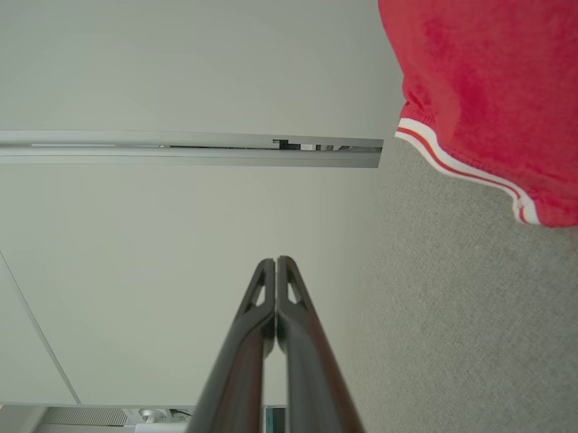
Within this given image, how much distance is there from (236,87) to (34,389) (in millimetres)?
1201

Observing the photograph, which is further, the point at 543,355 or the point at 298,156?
the point at 298,156

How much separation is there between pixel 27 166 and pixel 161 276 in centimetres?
40.1

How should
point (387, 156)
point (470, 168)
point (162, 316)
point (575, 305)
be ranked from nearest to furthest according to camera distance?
1. point (575, 305)
2. point (470, 168)
3. point (387, 156)
4. point (162, 316)

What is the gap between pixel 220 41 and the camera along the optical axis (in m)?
0.599

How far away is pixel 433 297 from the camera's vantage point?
22.6 cm

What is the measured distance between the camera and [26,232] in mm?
723

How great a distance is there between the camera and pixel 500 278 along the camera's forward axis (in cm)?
16.7

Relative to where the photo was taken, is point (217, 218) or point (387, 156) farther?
point (217, 218)

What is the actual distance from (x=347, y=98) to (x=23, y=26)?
26.32 inches

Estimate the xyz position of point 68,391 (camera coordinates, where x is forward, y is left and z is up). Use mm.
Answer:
(933, 774, -613)

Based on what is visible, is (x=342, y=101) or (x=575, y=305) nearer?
(x=575, y=305)

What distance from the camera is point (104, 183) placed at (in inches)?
27.17

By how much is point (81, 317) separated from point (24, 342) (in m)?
0.231

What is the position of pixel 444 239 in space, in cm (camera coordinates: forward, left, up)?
(22.0, -11.3, -1.7)

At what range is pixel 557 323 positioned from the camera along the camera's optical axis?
0.134 m

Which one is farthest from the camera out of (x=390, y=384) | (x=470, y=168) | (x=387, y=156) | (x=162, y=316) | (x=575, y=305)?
(x=162, y=316)

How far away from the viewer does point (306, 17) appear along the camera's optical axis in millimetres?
591

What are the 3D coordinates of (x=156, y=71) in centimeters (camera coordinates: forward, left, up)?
(61.4, 27.2, 29.8)

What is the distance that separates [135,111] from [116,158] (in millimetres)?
115

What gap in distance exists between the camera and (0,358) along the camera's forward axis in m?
0.862

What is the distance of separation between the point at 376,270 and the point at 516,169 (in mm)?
215

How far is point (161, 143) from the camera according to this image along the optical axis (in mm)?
671
